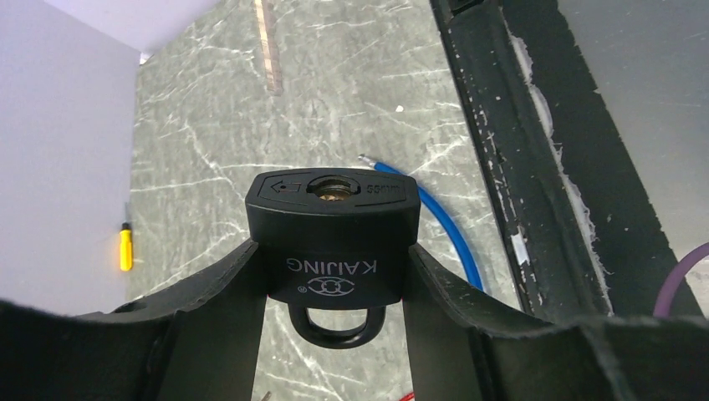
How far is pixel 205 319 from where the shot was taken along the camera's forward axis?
0.078m

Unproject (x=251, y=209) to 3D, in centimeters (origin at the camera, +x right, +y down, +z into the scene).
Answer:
(-3.2, 0.2, 11.4)

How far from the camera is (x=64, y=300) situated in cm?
62.8

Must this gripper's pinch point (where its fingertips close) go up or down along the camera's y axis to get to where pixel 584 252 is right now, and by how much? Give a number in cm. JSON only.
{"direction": "down", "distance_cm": 2.8}

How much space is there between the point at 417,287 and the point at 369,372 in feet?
1.127

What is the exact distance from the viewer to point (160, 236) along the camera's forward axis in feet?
2.247

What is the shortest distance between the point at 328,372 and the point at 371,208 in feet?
1.273

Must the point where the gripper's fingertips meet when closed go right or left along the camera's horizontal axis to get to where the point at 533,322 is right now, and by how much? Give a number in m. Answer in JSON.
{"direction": "right", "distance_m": 0.041}

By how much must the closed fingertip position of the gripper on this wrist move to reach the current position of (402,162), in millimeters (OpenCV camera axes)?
(66, -67, 293)

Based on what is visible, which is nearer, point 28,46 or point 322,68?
point 322,68

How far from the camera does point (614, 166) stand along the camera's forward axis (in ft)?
1.059

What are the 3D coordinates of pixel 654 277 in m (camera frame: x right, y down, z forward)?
(0.247, 0.062, 0.293)

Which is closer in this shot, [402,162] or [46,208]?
[402,162]

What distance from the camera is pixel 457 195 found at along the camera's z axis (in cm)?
39.8

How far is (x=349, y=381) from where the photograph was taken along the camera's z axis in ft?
1.383

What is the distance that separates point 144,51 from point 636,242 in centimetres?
105.6

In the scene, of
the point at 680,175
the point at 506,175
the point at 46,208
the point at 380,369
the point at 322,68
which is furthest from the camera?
the point at 46,208

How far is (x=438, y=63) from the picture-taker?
1.454 feet

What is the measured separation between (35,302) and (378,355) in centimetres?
58.7

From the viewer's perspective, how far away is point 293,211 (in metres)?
0.110

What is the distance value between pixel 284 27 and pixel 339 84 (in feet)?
0.609

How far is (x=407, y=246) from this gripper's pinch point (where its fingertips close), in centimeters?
3.6

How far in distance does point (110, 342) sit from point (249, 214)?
0.229 feet

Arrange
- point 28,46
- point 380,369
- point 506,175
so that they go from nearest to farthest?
point 506,175 → point 380,369 → point 28,46

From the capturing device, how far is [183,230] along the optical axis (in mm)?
650

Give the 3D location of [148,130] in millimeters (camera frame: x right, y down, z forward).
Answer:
(-453, -159, 792)
